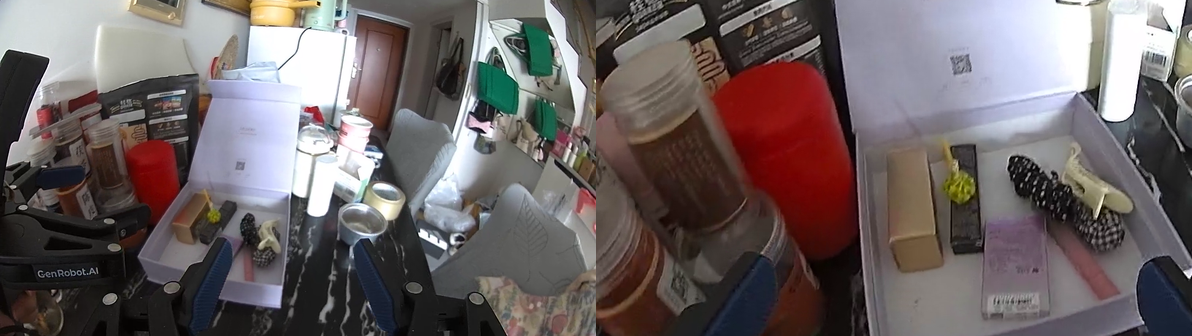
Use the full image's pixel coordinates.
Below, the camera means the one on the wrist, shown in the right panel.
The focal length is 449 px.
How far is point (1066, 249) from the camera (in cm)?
34.3
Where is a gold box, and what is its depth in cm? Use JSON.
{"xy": [913, 218], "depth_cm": 33.8}
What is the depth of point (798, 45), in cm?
38.5
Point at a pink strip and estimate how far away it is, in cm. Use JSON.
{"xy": [1083, 268], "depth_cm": 32.8}
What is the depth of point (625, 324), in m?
0.157
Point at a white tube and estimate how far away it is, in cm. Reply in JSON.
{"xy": [1124, 65], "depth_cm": 44.1}
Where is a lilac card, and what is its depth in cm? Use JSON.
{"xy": [1015, 276], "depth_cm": 32.2}
